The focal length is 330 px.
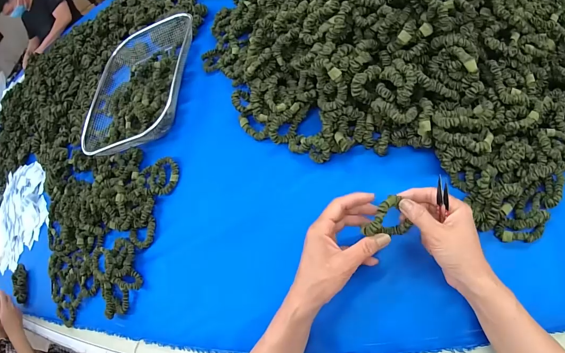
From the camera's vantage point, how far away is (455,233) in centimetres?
29.3

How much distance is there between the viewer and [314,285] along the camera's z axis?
1.070 ft

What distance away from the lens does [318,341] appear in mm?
378

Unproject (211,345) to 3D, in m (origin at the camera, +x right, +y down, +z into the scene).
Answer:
(-0.118, 0.242, 0.435)

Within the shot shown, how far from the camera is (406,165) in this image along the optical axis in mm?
441

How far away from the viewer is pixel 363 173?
0.456m

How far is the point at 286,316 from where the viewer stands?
33.0 cm

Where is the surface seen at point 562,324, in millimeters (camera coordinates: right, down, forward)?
(339, 185, 264)

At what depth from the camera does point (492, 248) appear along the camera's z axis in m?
0.349

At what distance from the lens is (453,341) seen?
0.318m

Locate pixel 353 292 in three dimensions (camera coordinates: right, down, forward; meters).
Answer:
(0.088, 0.149, 0.396)

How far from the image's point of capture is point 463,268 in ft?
0.921

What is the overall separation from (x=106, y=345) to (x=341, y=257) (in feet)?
1.647
